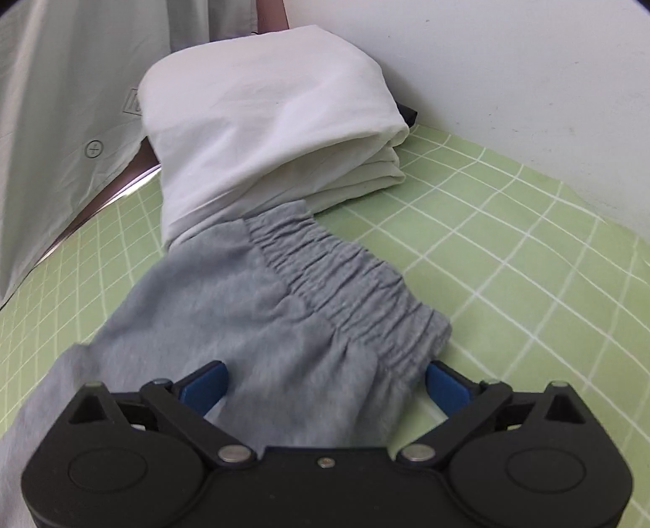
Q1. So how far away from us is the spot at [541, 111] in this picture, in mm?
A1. 216 mm.

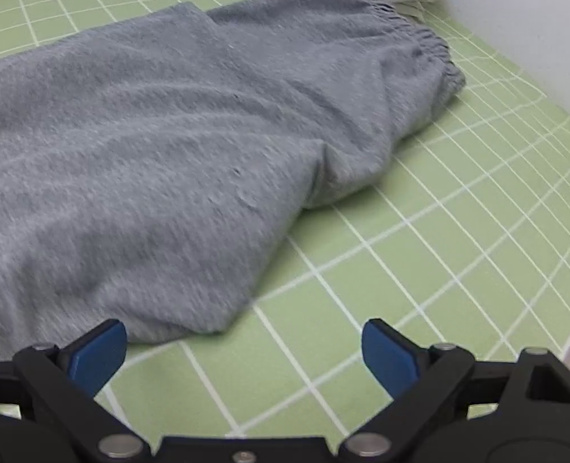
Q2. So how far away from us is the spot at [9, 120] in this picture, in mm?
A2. 207 mm.

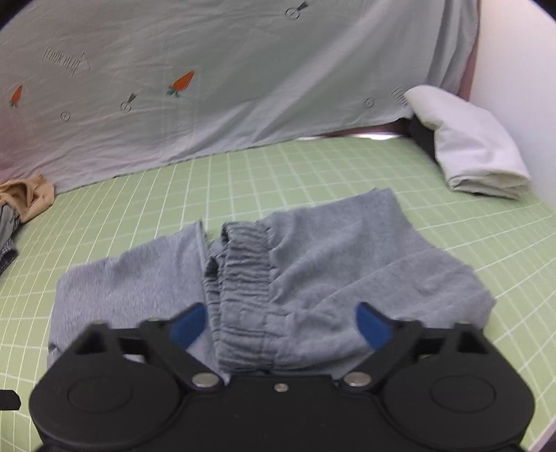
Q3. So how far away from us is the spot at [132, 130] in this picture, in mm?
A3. 488 mm.

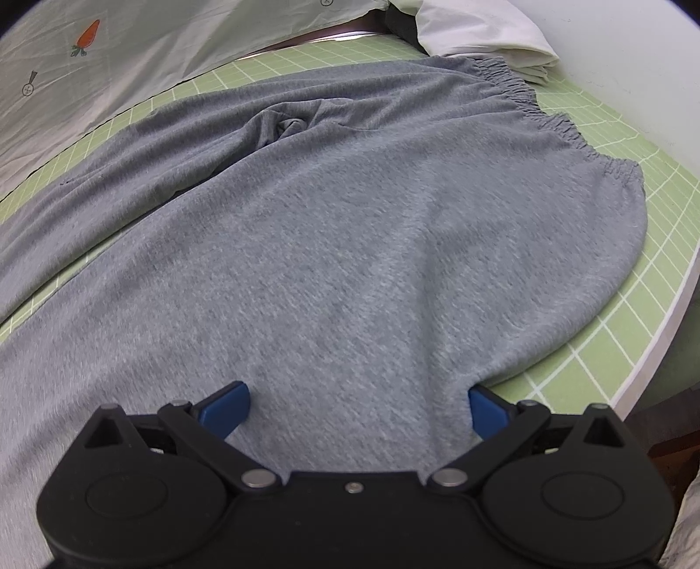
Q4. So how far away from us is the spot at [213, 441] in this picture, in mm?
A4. 66 mm.

